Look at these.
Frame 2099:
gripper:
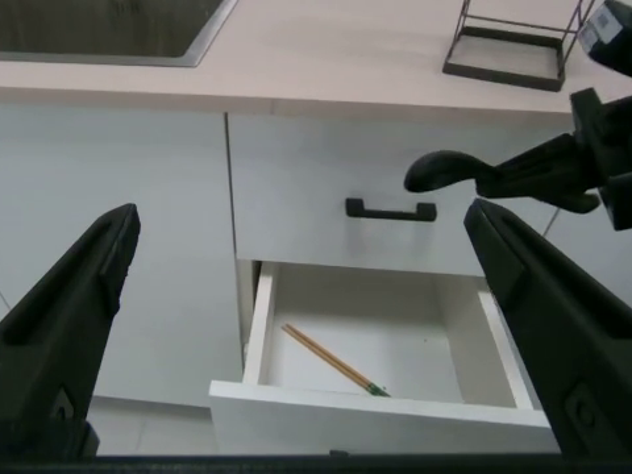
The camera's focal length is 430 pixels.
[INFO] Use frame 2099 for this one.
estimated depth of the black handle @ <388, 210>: 50cm.
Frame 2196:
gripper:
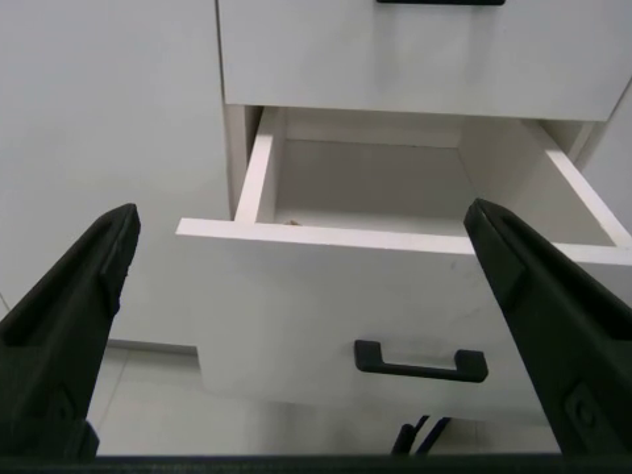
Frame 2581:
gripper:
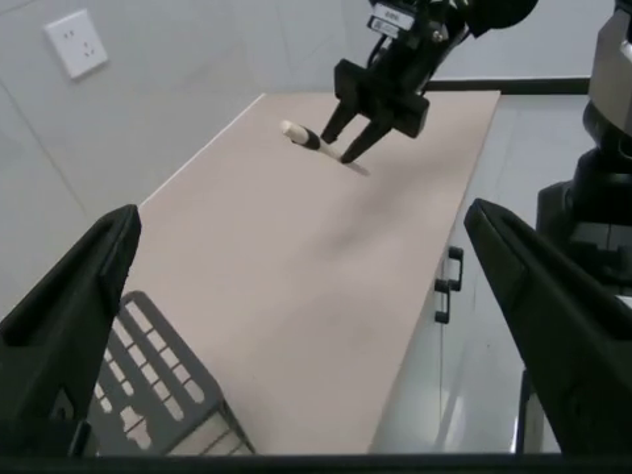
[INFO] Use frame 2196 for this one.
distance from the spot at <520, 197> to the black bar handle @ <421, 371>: 26cm.
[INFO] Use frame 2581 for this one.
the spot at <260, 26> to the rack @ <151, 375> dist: 112cm.
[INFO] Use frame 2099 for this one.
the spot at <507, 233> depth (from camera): 12cm.
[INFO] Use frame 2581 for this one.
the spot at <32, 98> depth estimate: 66cm.
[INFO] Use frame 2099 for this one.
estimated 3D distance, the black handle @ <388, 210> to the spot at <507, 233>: 39cm.
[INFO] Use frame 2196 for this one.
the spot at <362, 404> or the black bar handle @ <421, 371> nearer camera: The black bar handle @ <421, 371>.
